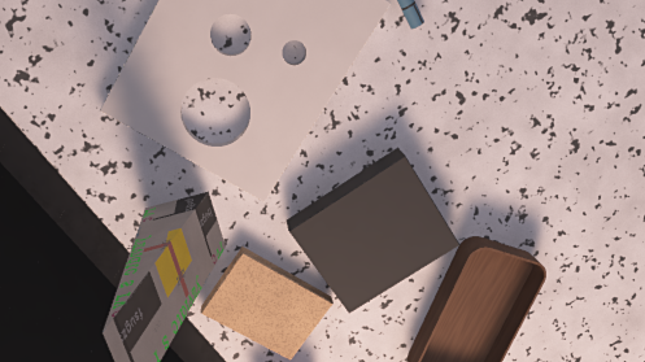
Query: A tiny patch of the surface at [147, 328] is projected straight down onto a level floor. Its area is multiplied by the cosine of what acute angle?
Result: Approximately 75 degrees.
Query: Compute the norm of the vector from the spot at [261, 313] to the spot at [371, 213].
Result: Approximately 0.120 metres.
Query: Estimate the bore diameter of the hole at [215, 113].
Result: Approximately 0.049 metres.
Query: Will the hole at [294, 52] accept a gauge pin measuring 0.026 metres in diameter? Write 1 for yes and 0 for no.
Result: 0
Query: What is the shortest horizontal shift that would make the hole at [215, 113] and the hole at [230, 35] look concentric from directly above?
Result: Approximately 0.054 metres.
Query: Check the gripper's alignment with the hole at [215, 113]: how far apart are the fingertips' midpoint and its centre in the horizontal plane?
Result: Approximately 0.038 metres.
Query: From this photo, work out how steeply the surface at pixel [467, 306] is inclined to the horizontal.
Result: Approximately 0 degrees.
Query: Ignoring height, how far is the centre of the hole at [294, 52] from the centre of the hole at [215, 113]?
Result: Approximately 0.069 metres.
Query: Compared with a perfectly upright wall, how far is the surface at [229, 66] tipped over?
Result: Approximately 90 degrees.
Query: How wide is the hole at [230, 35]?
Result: Approximately 0.028 metres.
